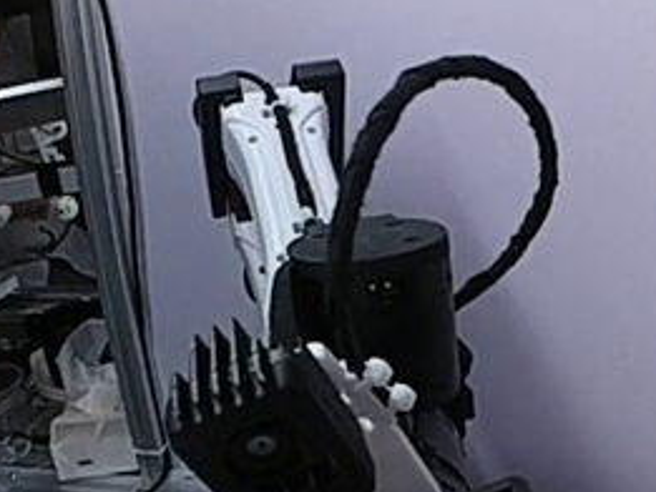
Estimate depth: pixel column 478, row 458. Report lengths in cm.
76.9cm
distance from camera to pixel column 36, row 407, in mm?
995mm
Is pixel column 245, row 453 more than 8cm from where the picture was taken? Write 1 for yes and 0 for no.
1
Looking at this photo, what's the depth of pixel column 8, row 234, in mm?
1489mm
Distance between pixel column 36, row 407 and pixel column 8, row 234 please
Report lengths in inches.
23.0in
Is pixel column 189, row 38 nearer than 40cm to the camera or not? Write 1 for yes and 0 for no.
0
